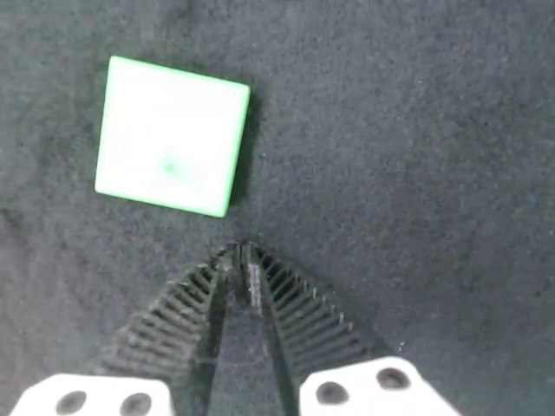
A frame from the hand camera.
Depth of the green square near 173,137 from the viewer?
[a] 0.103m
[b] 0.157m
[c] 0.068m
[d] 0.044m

[a]

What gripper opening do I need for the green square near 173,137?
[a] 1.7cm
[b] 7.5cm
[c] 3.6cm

[c]

